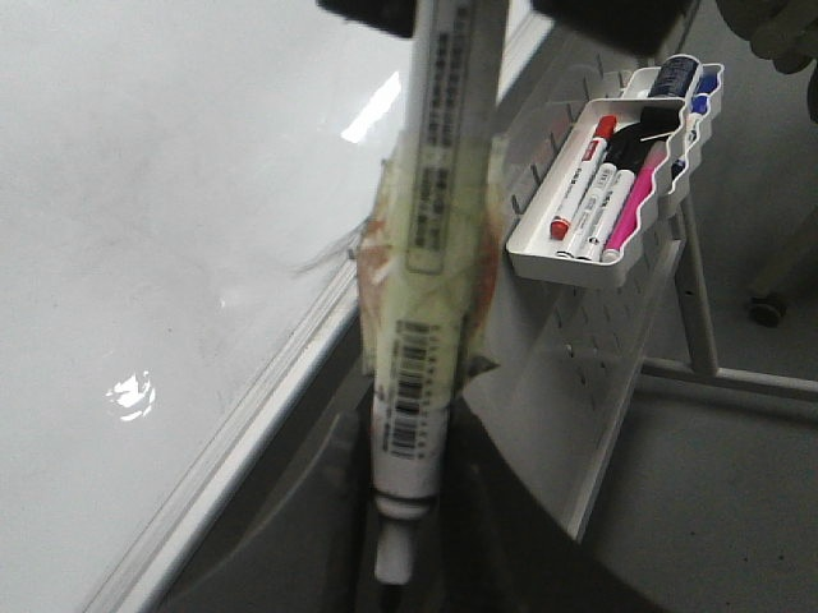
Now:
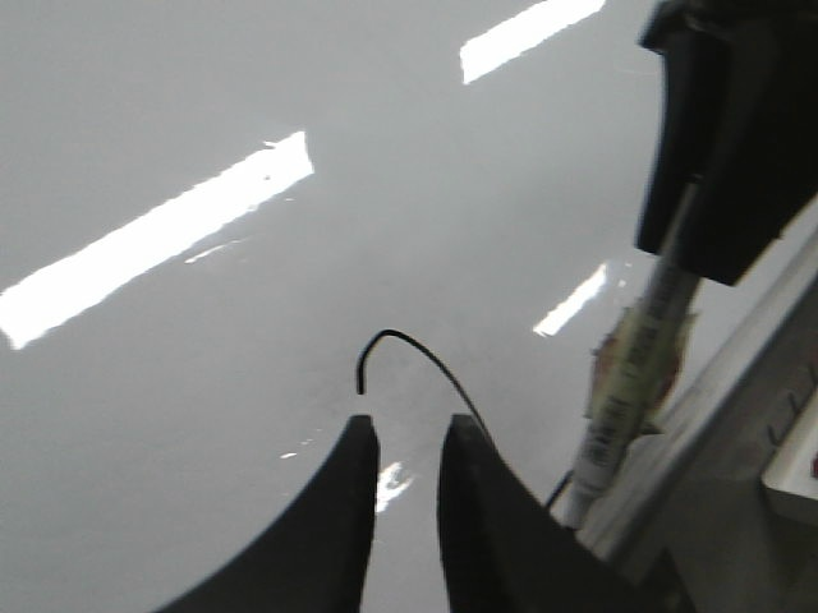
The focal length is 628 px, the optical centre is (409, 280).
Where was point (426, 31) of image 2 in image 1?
out of view
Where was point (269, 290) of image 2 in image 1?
out of view
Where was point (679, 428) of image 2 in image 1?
hidden
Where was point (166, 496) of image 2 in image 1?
out of view
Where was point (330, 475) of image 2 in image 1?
on the gripper
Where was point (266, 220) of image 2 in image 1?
out of view
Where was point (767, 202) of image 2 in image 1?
moved
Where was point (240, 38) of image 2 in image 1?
out of view
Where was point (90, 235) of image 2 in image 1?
out of view
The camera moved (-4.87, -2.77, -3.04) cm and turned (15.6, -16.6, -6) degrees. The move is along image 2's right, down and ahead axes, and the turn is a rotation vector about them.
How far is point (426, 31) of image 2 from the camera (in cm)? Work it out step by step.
Same point in image 1: out of view, so can't triangulate
Estimated depth ≈ 43.9 cm
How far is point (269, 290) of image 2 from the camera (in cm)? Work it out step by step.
Same point in image 1: out of view, so can't triangulate
Estimated depth ≈ 31.4 cm
